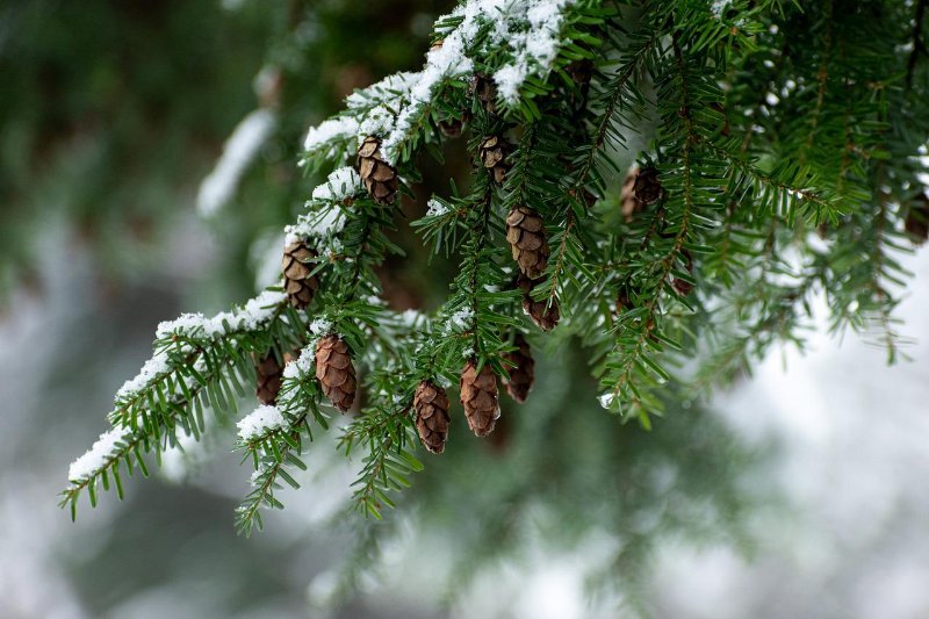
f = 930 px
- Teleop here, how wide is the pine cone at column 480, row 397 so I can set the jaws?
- About 1.0 cm.
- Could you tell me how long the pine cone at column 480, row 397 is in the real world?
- About 2.2 cm.
